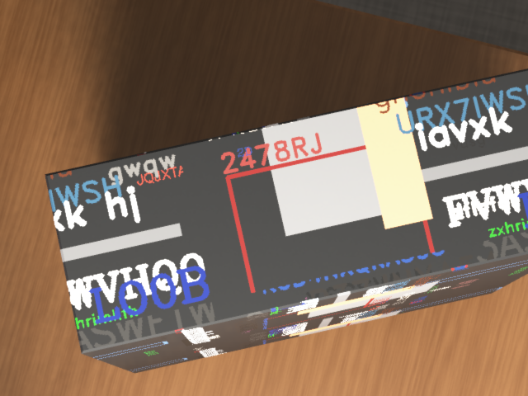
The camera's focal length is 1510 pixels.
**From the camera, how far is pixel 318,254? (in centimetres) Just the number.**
48.4

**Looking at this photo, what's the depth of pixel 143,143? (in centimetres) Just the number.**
70.2

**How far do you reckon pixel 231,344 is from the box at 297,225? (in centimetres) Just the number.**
15.1

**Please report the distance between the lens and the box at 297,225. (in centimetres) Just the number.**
48.5

